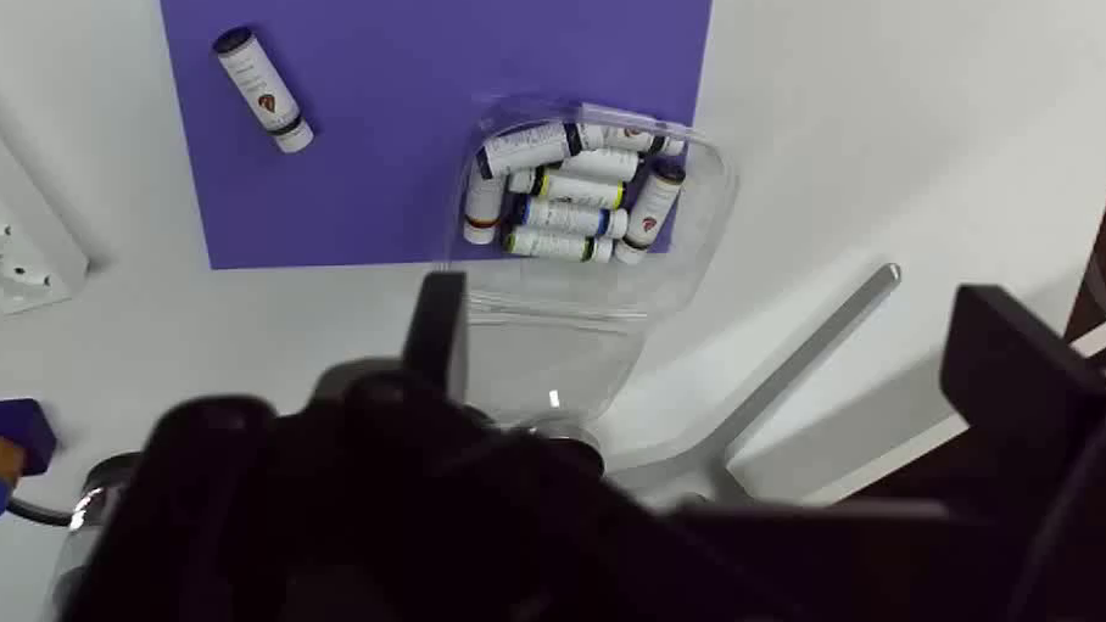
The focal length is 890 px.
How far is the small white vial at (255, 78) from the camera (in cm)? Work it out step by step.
Physical size ≈ 8.3 cm
Edges: (226, 32), (301, 149)
Apparent size = sqrt((301 - 226)^2 + (149 - 32)^2) = 139 px
Distance = focal length * physical size / apparent size = 890 * 8.3 / 139 = 53.1 cm
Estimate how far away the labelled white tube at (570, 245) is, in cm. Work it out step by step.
Physical size ≈ 7.8 cm
Edges: (504, 239), (611, 250)
Apparent size = sqrt((611 - 504)^2 + (250 - 239)^2) = 108 px
Distance = focal length * physical size / apparent size = 890 * 7.8 / 108 = 64.3 cm
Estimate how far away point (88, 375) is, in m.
0.657
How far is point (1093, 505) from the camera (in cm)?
8.9
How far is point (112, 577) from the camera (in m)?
0.083
